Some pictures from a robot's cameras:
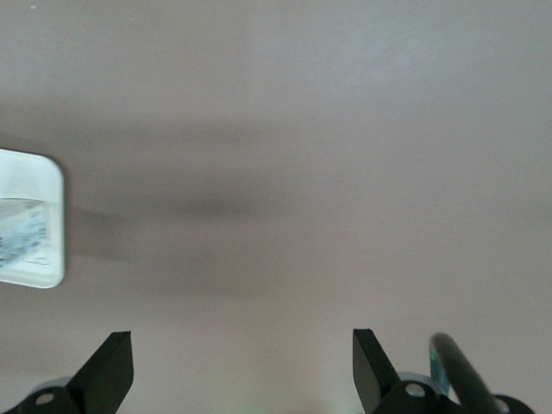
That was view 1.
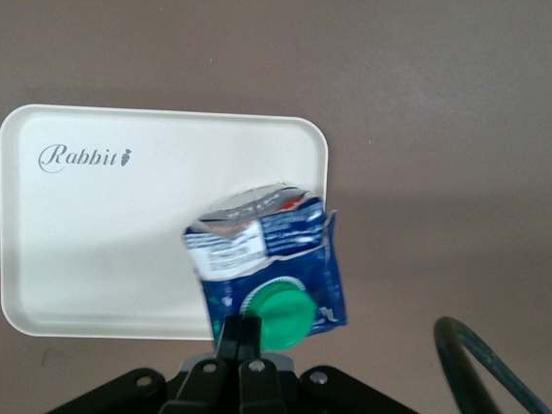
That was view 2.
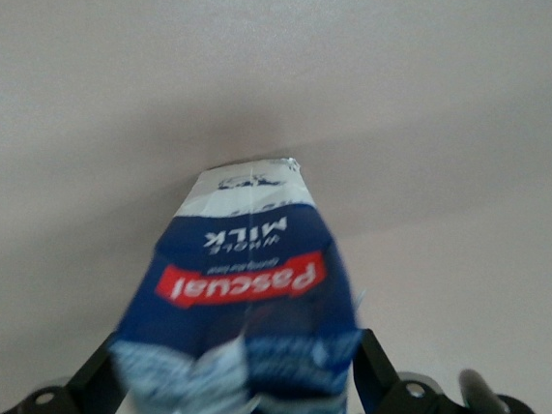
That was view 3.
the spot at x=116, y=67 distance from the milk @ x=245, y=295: 201 millimeters
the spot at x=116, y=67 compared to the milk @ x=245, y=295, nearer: the milk @ x=245, y=295
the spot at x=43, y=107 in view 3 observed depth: 248 millimeters
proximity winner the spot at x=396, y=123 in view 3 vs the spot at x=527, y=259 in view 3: the spot at x=396, y=123 in view 3
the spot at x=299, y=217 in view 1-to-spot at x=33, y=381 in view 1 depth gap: 130 millimeters
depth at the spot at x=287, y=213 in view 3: 163 millimeters
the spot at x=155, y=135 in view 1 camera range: 516 millimeters
